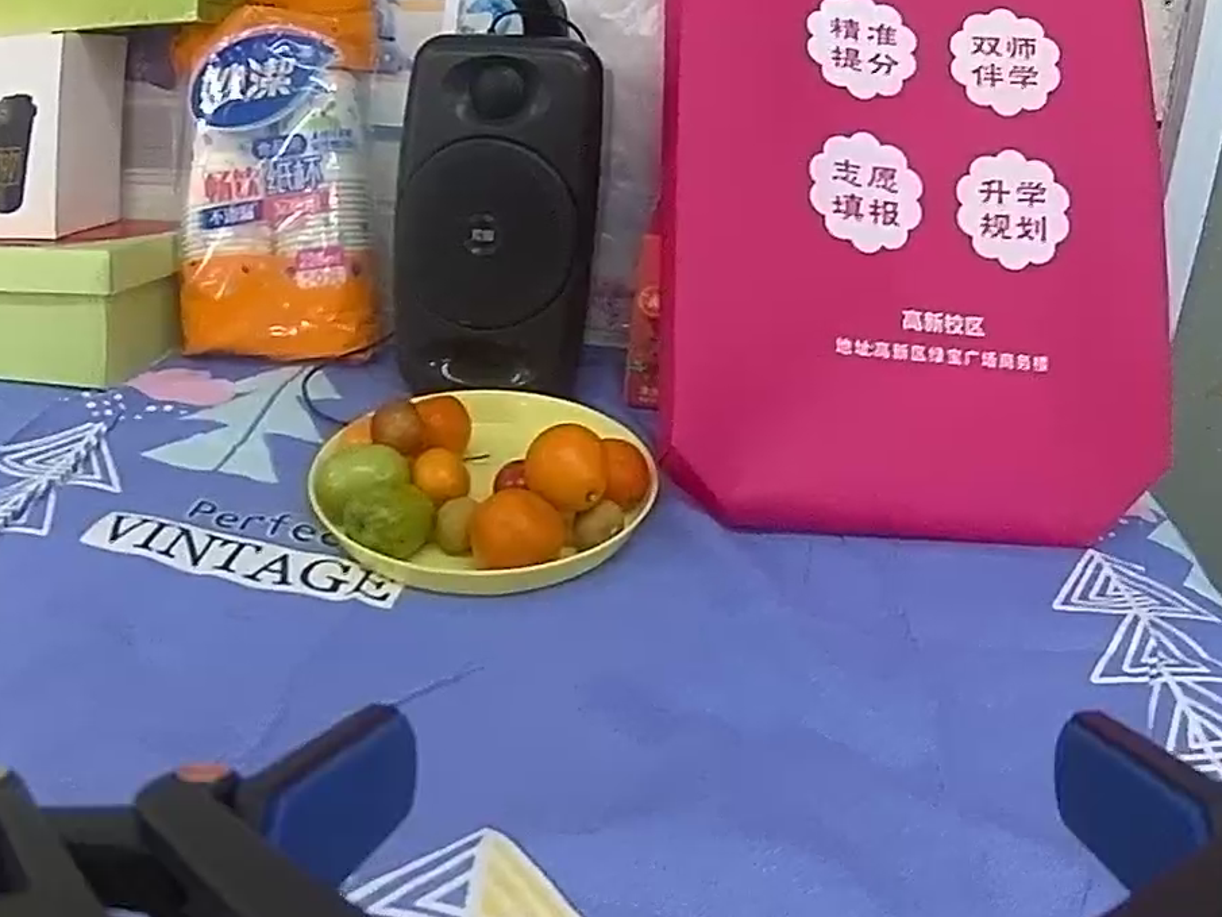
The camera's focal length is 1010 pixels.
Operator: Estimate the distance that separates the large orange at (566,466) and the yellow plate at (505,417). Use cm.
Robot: 13.4 centimetres
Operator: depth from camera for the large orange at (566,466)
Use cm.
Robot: 47.3 centimetres
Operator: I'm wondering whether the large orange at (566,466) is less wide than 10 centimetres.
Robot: yes
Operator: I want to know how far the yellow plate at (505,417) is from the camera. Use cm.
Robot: 59.1 centimetres
